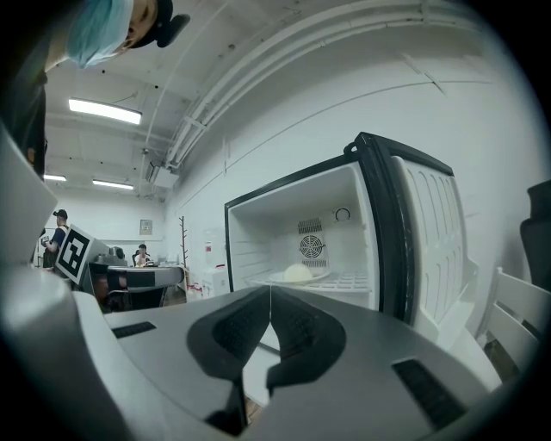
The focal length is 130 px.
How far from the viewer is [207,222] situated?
177.8 cm

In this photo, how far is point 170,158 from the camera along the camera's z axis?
6.181ft

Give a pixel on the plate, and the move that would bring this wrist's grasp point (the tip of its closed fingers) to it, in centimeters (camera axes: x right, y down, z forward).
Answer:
(319, 277), offset (12.9, 9.5, 20.9)

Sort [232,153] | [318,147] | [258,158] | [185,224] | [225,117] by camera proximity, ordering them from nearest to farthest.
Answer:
1. [318,147]
2. [258,158]
3. [232,153]
4. [225,117]
5. [185,224]

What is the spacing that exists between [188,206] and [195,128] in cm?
146.1

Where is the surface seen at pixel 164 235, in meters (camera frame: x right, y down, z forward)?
(-3.564, 0.465, 3.542)

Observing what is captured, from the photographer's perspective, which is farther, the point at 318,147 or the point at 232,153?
the point at 232,153

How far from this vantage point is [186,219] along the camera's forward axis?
2.31 m

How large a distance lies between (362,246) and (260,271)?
354 mm

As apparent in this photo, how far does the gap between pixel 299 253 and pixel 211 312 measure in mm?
437

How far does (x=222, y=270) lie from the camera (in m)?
1.28

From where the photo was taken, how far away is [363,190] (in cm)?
19.0

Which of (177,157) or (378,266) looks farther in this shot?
(177,157)

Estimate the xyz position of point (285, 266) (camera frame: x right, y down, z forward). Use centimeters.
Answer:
(4.8, 18.0, 50.2)

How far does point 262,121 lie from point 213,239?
57.65 inches

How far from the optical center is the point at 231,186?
4.952 ft

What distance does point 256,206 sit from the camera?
1.284 feet

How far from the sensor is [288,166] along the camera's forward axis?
1073 mm
